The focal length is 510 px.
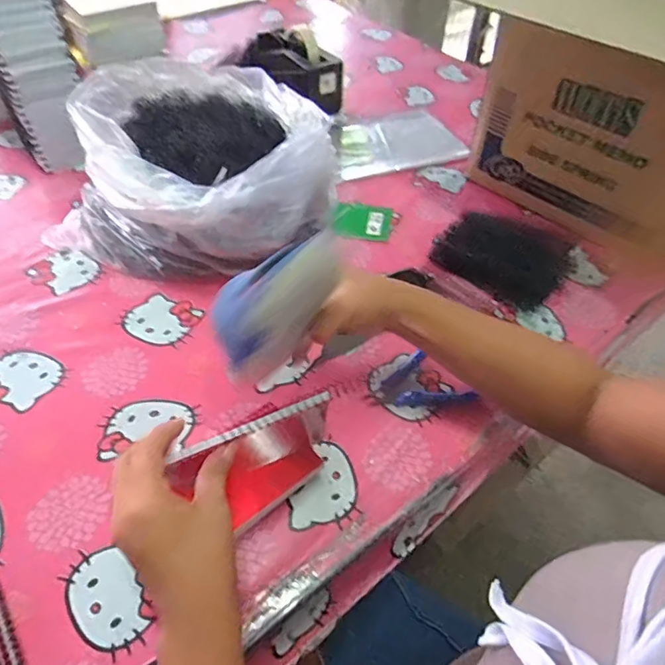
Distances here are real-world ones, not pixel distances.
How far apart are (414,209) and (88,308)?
1.508 ft

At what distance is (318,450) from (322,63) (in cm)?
70.5

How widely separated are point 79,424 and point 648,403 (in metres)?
0.49

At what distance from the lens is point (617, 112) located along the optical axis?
59.4cm

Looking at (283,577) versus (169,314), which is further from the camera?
(169,314)

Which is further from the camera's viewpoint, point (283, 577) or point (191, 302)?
point (191, 302)

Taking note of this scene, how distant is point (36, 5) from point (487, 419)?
0.74 meters

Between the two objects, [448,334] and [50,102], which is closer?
[448,334]

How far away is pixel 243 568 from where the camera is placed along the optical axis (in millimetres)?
416

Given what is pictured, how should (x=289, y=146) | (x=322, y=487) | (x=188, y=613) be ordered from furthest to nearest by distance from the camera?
(x=289, y=146) → (x=322, y=487) → (x=188, y=613)

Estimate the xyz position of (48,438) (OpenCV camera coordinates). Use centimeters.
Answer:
(-27.3, 10.2, 49.0)

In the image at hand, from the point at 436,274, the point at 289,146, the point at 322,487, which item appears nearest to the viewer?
the point at 322,487

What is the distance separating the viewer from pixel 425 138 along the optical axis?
890 millimetres

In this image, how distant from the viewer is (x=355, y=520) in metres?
0.45

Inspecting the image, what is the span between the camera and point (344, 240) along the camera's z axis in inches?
25.90

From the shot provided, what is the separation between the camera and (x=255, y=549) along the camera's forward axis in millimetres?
426

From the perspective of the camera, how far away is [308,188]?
0.61m

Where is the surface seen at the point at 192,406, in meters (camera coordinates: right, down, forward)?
(-0.143, 0.075, 0.519)

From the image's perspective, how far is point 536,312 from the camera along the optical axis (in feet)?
2.00

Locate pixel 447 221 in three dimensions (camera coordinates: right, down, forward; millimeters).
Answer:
(165, -159, 732)

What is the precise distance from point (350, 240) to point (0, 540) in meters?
0.49

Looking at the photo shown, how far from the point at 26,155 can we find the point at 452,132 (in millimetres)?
710

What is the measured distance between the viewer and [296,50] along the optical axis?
0.92 m
